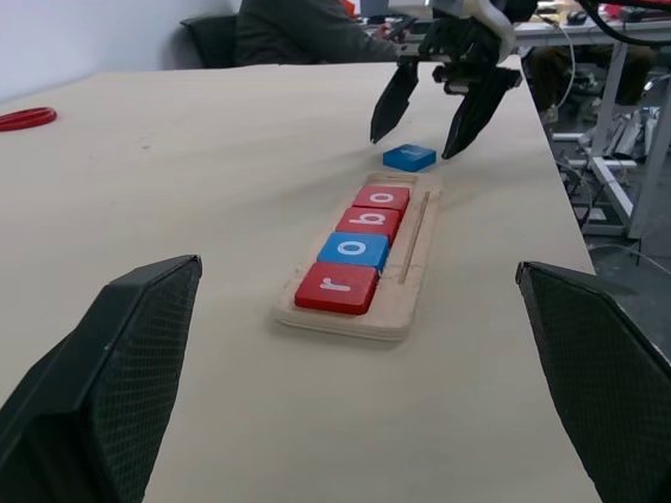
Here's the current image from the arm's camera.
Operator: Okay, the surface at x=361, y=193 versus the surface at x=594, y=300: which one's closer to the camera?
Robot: surface at x=594, y=300
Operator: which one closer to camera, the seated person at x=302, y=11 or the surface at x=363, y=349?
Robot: surface at x=363, y=349
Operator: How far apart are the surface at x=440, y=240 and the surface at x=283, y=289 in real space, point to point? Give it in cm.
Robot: 10
